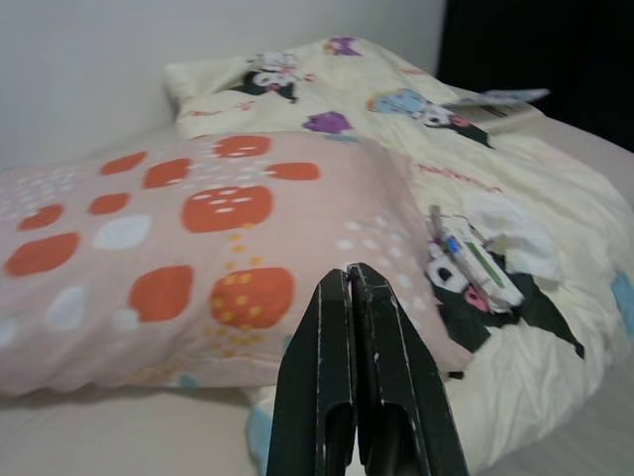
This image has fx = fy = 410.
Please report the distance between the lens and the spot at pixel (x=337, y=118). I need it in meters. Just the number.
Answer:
0.837
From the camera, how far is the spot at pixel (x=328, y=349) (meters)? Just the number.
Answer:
0.076
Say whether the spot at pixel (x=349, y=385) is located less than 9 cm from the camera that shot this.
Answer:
Yes
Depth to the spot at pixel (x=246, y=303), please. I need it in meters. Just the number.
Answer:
0.371
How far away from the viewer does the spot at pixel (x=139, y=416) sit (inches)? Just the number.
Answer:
17.1
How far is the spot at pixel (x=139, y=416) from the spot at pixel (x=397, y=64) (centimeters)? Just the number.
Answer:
96.8
